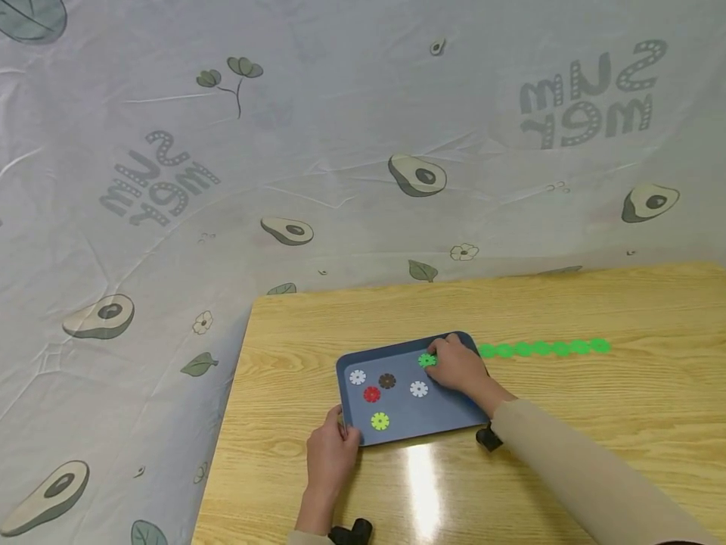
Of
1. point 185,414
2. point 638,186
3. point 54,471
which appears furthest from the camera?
point 185,414

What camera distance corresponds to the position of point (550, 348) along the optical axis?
682 millimetres

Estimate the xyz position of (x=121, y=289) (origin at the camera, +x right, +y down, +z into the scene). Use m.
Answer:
(-0.381, 0.029, 0.546)

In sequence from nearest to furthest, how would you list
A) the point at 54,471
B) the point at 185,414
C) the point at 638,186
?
the point at 54,471 < the point at 638,186 < the point at 185,414

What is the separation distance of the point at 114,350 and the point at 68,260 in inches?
7.23

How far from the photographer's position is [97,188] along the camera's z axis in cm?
46.7

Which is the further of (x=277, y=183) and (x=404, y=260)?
(x=404, y=260)

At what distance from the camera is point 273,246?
744 millimetres

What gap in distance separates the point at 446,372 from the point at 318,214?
1.262ft

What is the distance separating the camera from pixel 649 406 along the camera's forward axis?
1.945 feet

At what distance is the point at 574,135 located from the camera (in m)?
0.51

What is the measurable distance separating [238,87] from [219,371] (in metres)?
0.65

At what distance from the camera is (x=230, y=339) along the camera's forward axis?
2.715 feet

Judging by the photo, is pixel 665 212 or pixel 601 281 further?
pixel 601 281

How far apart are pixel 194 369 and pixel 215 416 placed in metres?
0.16

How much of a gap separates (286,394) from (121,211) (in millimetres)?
464

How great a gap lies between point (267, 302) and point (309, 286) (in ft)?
0.37

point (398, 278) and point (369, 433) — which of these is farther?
point (398, 278)

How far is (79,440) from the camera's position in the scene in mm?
511

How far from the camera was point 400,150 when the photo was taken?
56.1 centimetres

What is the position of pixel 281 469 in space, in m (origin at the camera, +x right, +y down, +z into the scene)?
(-0.142, 0.378, 0.619)

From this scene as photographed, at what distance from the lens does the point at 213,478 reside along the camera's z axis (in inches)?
24.64

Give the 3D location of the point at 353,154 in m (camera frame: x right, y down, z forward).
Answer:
(-0.016, -0.207, 0.570)
